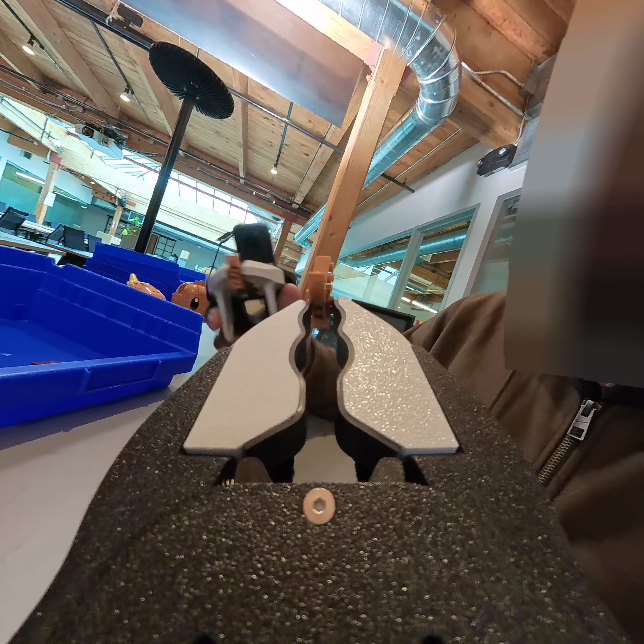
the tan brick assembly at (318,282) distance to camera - 13 cm
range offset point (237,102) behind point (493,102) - 135 cm
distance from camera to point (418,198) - 345 cm
